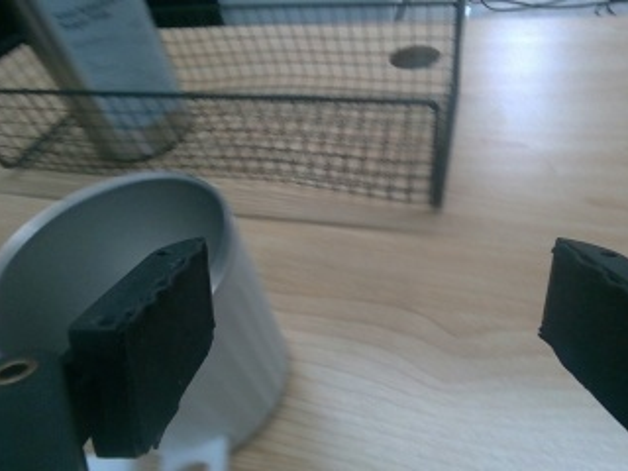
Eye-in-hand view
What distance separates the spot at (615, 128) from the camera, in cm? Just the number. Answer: 29.2
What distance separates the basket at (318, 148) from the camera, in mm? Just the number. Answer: 338
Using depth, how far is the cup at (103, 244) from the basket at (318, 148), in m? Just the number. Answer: 0.191
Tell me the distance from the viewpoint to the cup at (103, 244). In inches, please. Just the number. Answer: 7.5
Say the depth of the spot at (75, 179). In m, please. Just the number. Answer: 0.368
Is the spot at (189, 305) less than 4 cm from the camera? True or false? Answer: false
